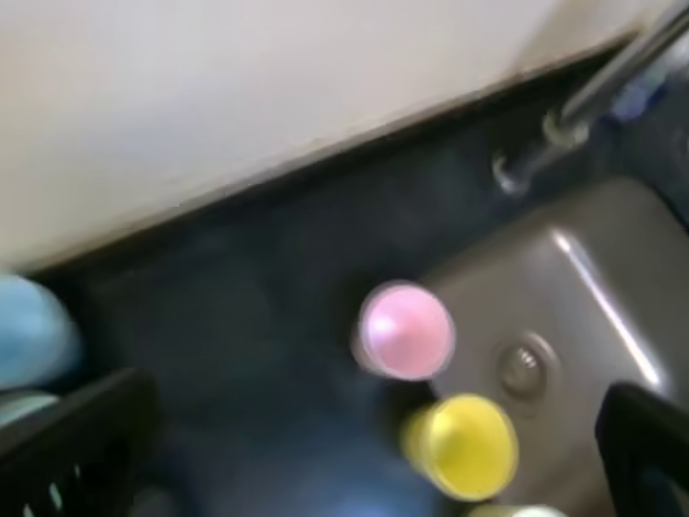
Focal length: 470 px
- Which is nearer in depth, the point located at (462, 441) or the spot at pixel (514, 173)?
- The point located at (462, 441)
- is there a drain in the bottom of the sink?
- yes, there's a round drain in the sink.
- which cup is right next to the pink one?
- the yellow cup
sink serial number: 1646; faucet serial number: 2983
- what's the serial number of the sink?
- it's 1646
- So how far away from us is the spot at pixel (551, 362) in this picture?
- Roughly 50.9 centimeters
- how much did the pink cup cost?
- i can't tell the pink cup's price from a photo.
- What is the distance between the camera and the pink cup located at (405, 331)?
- Roughly 40.4 centimeters
